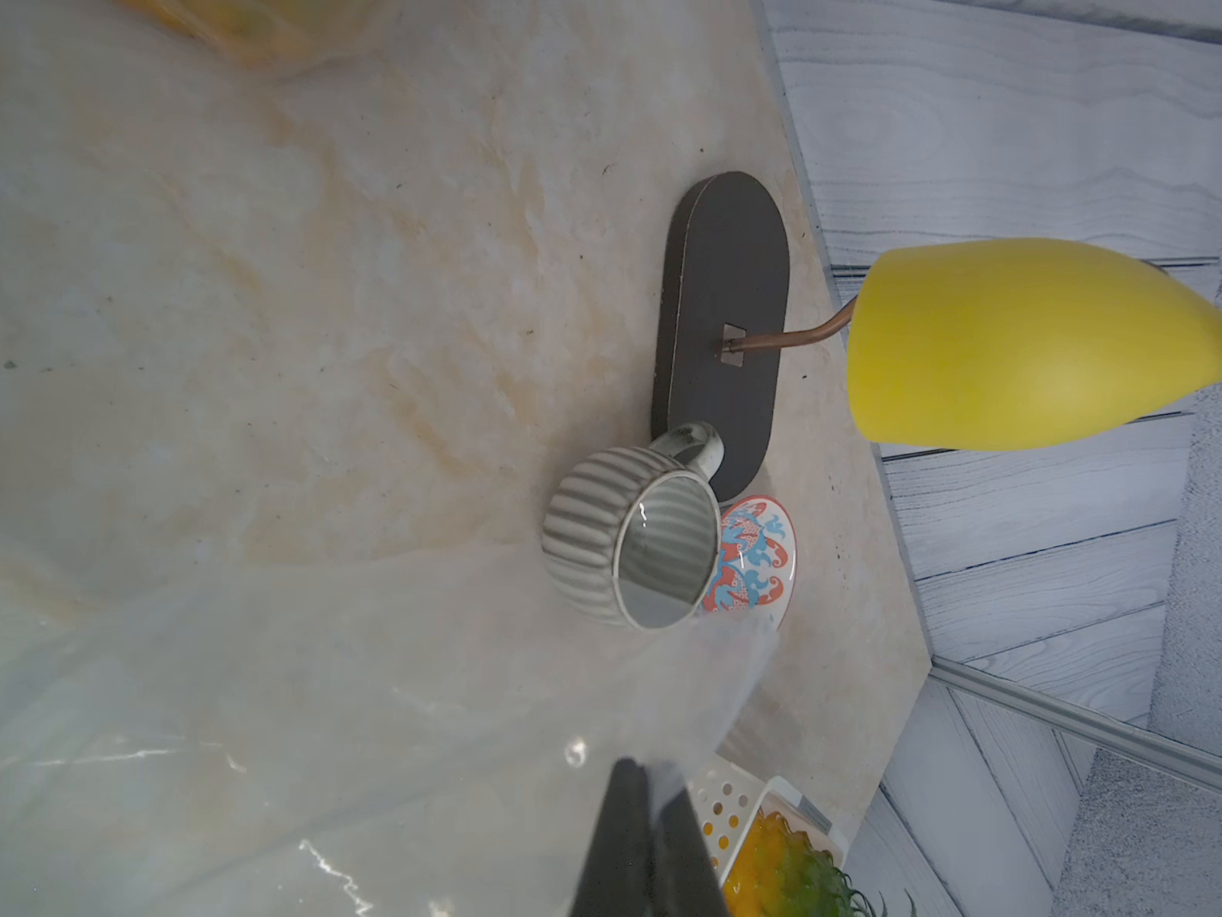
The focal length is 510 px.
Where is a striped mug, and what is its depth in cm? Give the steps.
Position in the image: (656, 575)
Opposite edges: (543, 520), (720, 528)
Span in pixels = sqrt((720 - 543)**2 + (528 - 520)**2) = 177 px
True span ~ 10.3 cm
Distance = focal length * true span / span in pixels = 510 * 10.3 / 177 = 29.7 cm
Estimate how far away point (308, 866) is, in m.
0.25
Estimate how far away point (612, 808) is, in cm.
7.9
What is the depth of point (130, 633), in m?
0.20
